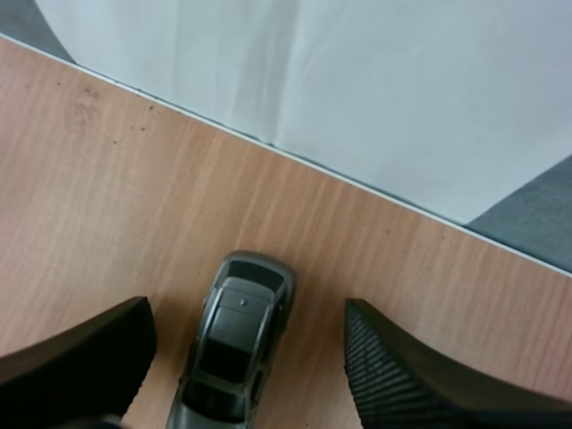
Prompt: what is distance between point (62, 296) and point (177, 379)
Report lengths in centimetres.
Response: 4.6

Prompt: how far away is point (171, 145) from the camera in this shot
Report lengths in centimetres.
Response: 11.3

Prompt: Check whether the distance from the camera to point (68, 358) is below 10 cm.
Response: yep

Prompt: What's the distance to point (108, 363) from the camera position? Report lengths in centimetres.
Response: 8.2

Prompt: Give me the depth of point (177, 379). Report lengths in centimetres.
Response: 11.1

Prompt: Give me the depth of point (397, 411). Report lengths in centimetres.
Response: 7.0

